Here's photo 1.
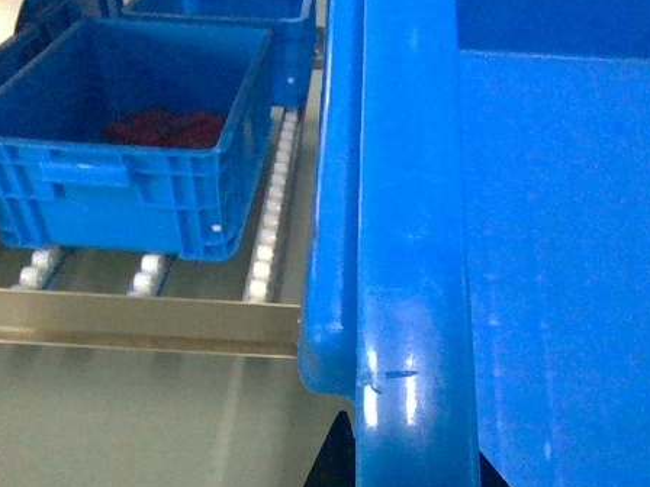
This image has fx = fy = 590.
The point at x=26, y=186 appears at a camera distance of 745 millimetres.
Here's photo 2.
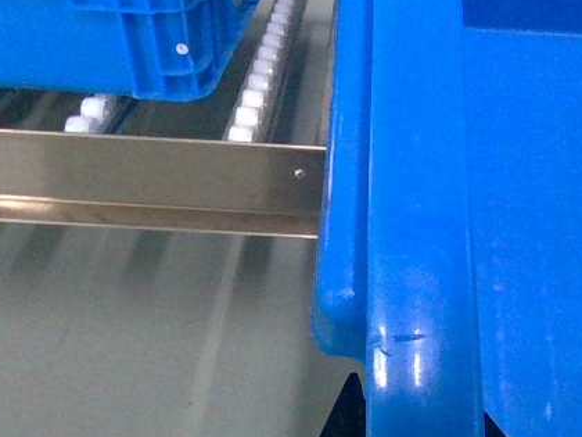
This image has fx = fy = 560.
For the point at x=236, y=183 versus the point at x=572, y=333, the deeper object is the point at x=236, y=183.
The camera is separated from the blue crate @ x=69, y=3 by 497 millimetres.
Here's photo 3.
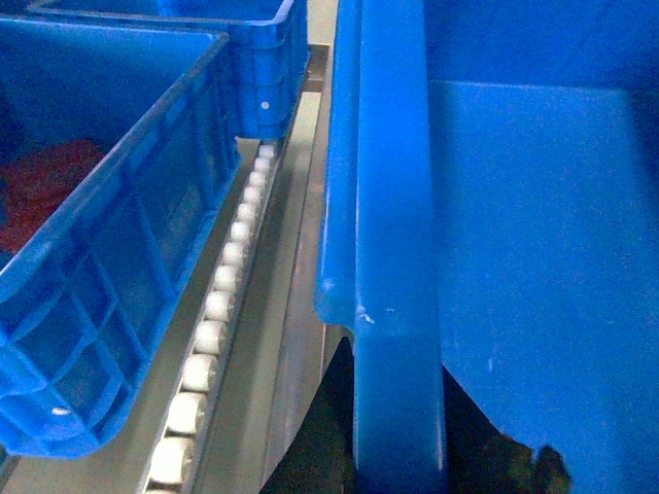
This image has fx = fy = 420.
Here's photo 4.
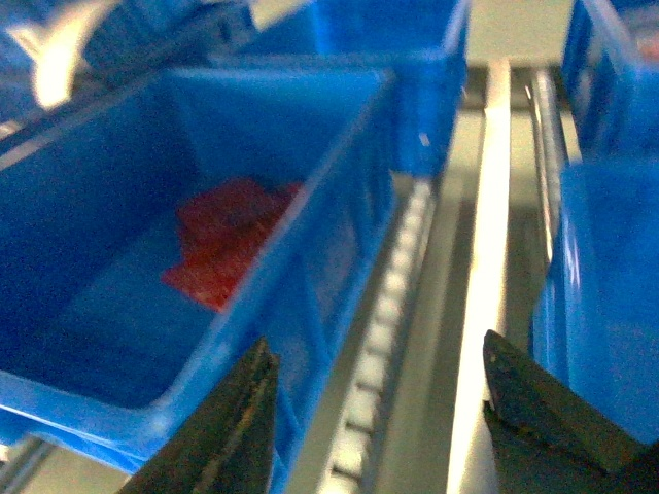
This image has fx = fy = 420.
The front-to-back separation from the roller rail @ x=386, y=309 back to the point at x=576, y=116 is 222 millimetres.
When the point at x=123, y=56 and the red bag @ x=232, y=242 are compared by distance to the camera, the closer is the red bag @ x=232, y=242.
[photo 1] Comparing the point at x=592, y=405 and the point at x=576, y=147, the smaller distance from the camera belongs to the point at x=592, y=405.
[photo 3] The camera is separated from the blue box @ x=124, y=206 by 291 millimetres.
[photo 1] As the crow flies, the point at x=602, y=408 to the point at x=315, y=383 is 188 millimetres.
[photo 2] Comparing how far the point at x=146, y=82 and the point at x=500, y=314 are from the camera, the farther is the point at x=146, y=82.
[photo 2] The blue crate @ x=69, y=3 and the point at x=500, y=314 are 439 millimetres apart.
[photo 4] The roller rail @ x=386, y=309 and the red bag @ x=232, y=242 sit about 190 millimetres from each other.
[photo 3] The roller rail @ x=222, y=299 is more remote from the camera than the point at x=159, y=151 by 65 millimetres.
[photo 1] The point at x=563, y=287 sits 252 millimetres from the camera.
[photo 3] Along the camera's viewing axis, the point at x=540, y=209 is 265 millimetres out.
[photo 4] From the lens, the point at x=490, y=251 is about 464 millimetres away.
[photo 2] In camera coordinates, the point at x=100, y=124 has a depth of 557 millimetres.
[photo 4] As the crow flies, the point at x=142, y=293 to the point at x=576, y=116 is 662 millimetres.
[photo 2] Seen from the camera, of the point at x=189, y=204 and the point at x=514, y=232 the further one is the point at x=189, y=204.
